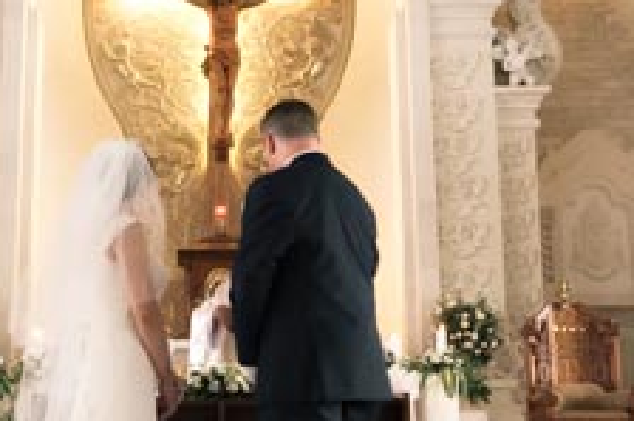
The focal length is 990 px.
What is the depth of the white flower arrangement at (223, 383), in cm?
375.1
